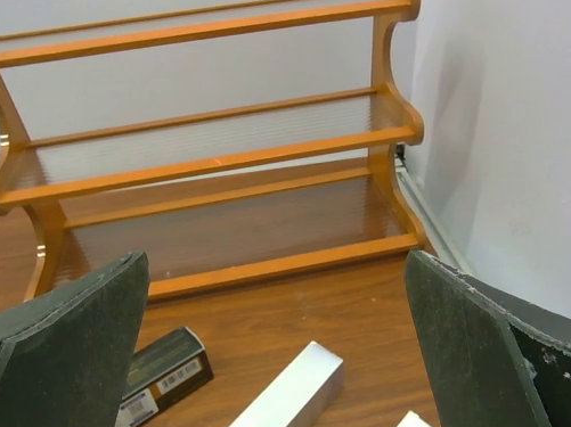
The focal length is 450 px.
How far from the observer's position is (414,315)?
143mm

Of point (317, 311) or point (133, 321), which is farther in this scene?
point (317, 311)

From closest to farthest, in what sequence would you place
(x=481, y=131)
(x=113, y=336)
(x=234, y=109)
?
1. (x=113, y=336)
2. (x=481, y=131)
3. (x=234, y=109)

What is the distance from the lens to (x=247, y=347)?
488 mm

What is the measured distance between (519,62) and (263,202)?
378mm

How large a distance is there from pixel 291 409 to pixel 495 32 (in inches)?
17.33

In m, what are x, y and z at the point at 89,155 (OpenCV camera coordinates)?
(-0.241, -0.071, 0.545)

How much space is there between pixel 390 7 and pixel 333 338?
356 millimetres

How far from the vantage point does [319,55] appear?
0.684 m

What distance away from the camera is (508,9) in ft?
1.496

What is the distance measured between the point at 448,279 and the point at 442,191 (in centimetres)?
59.7

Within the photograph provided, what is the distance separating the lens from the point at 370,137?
0.515m

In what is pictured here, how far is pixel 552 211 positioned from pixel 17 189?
555 millimetres

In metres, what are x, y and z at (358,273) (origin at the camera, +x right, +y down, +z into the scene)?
(0.090, 0.075, 0.561)

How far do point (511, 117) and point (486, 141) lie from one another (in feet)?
0.197

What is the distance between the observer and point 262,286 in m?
0.554

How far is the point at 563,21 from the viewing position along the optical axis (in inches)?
15.07

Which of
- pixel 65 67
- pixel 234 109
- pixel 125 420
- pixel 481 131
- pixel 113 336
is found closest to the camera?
pixel 113 336

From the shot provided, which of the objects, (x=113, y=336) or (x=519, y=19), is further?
(x=519, y=19)

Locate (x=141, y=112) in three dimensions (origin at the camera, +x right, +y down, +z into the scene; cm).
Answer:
(-22.9, -16.1, 70.6)

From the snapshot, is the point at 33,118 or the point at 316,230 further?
the point at 33,118

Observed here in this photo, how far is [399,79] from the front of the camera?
72.4cm

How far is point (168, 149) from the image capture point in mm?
548
